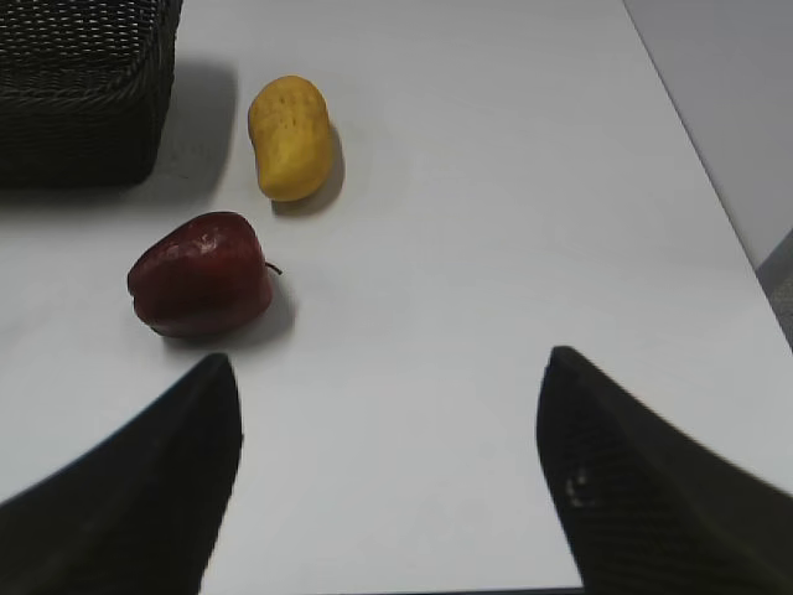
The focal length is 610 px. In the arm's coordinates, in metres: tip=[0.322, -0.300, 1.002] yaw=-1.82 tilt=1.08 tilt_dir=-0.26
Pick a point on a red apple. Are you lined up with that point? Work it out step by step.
Red apple: at (201, 277)
Where the gripper would land if lowered vertically: below the picture
Offset right in the picture: about -0.098 m
Offset up in the picture: about 0.151 m
Picture right, in the arm's axes = (cos(yaw), sin(yaw)) = (cos(-1.82), sin(-1.82)) = (-0.247, -0.969)
Picture up, in the arm's axes = (-sin(yaw), cos(yaw)) = (0.969, -0.247)
Move = offset right * picture right + offset up * picture up = -0.098 * (-0.247, -0.969) + 0.151 * (0.969, -0.247) = (0.171, 0.058) m
New position = tip + move = (0.322, -0.300) + (0.171, 0.058) = (0.493, -0.242) m
Length of the move = sqrt(0.171^2 + 0.058^2) = 0.181 m
Lined up (within 0.02 m)? 0.181 >= 0.02, so no
